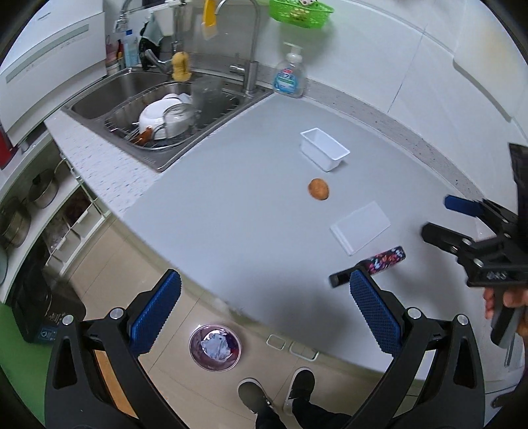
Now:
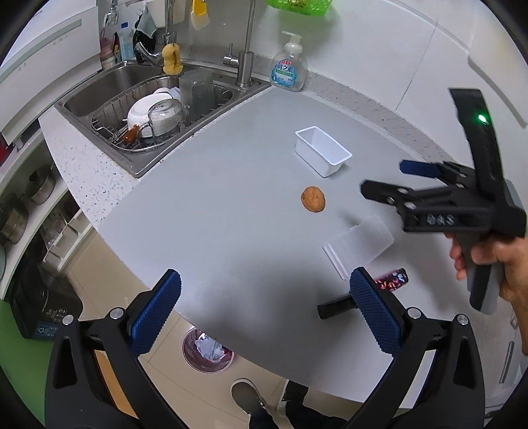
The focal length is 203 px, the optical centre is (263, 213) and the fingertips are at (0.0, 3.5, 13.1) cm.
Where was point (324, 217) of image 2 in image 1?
[329, 204]
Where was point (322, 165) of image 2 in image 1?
[325, 161]
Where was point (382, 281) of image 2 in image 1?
[383, 255]
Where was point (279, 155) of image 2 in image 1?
[286, 154]
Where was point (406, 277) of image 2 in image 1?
[404, 253]
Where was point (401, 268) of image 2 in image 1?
[398, 246]
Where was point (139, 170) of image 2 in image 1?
[161, 165]
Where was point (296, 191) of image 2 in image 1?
[303, 183]
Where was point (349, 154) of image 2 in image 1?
[348, 151]
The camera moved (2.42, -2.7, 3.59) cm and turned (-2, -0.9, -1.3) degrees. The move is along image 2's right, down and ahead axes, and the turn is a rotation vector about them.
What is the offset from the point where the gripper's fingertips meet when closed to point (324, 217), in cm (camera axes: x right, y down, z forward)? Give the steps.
Match in image 1: (329, 204)
Lens distortion: small
Corrected for the turn = (329, 204) rotated by (2, 0.9, 1.3) degrees = (333, 198)
Parallax in y = 198 - 217 = -19 px
Pixels from centre = 198 - 213 = -15 px
Depth = (focal length × move down - pixels from centre × move ahead) / parallax = (203 × (-2.7) - (-15) × 3.59) / (-19) = (-548.1 - (-53.85)) / (-19) = -494.25 / (-19) = 26.0 cm
Right of the camera ≈ 8.1 cm
Down from the camera ≈ 0.5 cm
Offset = (right, down, depth) - fingertips = (8.1, 0.5, 26.0) - (0.0, 3.5, 13.1) = (8.1, -3.0, 12.9) cm
Would closing now pinch that exact spot? no
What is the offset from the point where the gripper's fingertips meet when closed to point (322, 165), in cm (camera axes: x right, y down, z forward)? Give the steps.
Match in image 1: (325, 161)
Lens distortion: too large to triangulate
Depth by eye ≈ 27.6 cm
Right of the camera ≈ 8.5 cm
Down from the camera ≈ -6.9 cm
Offset = (right, down, depth) - fingertips = (8.5, -6.9, 27.6) - (0.0, 3.5, 13.1) = (8.5, -10.4, 14.5) cm
Would closing now pinch that exact spot? no
